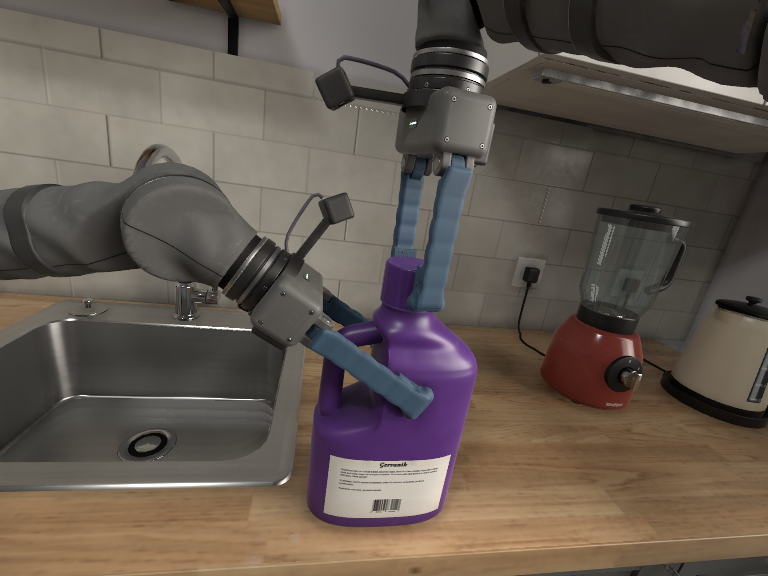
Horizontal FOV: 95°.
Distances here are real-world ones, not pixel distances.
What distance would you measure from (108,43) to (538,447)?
3.459ft

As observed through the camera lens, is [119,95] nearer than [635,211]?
No

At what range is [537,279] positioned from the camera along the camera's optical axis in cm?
94.8

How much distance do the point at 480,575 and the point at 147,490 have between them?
37.7 centimetres

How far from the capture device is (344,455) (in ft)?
1.15

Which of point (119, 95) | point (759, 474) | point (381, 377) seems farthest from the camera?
point (119, 95)

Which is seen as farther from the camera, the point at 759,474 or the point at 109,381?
the point at 109,381

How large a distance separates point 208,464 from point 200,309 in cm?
49.2

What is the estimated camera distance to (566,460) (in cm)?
53.1

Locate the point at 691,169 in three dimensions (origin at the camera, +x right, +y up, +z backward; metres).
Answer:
(0.828, 0.319, -0.952)

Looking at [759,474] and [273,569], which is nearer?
[273,569]

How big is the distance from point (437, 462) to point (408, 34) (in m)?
0.82

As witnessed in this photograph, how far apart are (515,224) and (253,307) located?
79.0cm

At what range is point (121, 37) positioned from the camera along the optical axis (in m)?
0.68

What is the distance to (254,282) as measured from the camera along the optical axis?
0.29m

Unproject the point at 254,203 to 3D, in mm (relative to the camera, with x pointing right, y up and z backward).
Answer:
(-295, 193, -806)

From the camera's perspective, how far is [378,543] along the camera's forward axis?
1.213 ft

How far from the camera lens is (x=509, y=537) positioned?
1.305 ft

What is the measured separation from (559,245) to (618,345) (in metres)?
0.39

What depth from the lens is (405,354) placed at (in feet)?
1.08

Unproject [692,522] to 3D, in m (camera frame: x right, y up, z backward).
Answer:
(0.396, -0.301, -0.455)

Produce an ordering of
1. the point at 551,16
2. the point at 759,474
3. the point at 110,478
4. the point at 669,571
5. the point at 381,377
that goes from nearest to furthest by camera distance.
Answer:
the point at 551,16 → the point at 381,377 → the point at 110,478 → the point at 669,571 → the point at 759,474

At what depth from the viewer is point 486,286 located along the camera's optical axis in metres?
0.97
